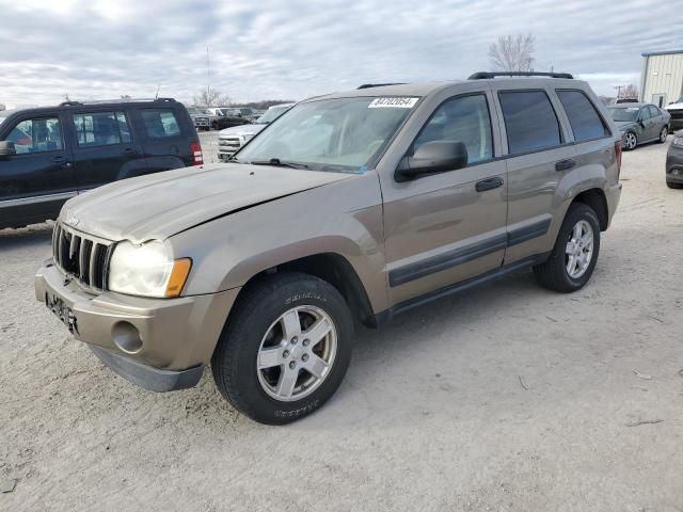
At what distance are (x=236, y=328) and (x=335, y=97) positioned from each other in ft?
7.23

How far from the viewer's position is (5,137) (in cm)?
700

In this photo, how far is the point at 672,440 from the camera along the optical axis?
2.74 metres

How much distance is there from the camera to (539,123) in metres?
4.39

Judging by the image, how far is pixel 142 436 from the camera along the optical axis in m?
2.90

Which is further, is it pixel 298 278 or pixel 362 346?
pixel 362 346

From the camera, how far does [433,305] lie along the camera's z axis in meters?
4.62

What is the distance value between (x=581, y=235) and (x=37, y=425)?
435 centimetres

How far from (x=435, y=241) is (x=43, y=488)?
2.50 metres

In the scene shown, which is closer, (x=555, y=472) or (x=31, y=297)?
(x=555, y=472)

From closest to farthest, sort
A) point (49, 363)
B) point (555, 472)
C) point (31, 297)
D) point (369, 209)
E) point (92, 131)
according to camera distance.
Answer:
point (555, 472), point (369, 209), point (49, 363), point (31, 297), point (92, 131)

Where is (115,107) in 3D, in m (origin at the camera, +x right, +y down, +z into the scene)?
(-3.19, -2.10, 7.80)

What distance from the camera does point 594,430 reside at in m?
2.83

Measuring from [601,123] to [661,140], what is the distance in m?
16.5

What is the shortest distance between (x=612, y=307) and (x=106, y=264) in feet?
12.6

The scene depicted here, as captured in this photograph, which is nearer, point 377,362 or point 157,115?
point 377,362

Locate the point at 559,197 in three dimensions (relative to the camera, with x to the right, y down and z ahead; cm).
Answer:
(176, -47, 446)

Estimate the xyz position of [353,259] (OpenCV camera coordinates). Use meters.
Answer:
(0.07, 0.02, 3.11)

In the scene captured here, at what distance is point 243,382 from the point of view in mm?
2742

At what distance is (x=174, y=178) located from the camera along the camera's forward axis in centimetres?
360

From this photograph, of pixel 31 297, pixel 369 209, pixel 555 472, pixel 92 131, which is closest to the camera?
pixel 555 472

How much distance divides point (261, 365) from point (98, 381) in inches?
51.7

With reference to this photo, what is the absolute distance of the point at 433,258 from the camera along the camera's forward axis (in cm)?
355
